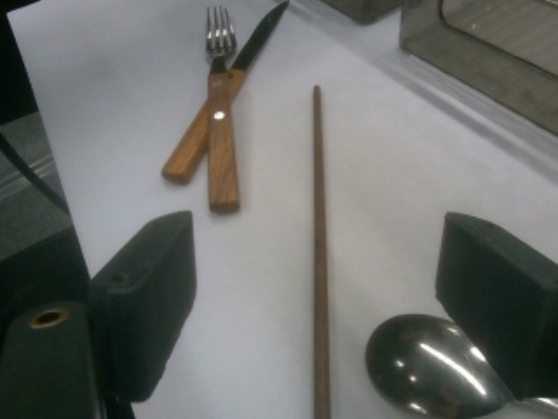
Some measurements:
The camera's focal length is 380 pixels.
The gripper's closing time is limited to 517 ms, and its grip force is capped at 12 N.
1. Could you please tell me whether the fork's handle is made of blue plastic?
No, it's brown and looks wooden.
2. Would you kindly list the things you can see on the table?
Fork, knife, spoon, thin brown stick, metal containers.
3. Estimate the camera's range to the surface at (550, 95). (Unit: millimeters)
187 millimetres.
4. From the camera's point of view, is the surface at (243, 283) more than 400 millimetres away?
No.
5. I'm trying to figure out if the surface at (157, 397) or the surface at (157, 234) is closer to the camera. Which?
That's the surface at (157, 234).
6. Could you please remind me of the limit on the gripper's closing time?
The gripper's closing time is limited to 517 ms.
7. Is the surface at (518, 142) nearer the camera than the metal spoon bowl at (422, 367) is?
No.
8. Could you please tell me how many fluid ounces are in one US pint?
16 US fluid ounces.
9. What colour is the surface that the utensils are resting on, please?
The surface is white.
